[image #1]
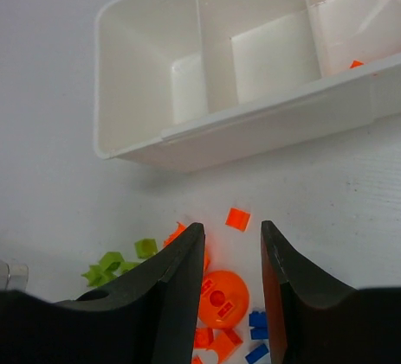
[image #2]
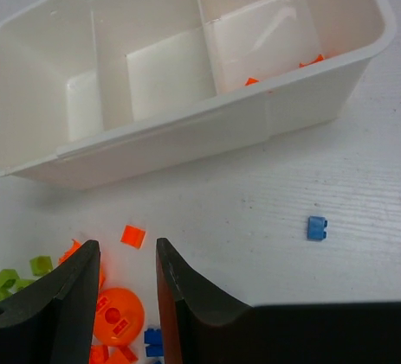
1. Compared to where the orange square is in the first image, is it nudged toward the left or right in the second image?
left
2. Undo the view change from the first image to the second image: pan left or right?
left
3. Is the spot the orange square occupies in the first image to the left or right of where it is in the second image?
right
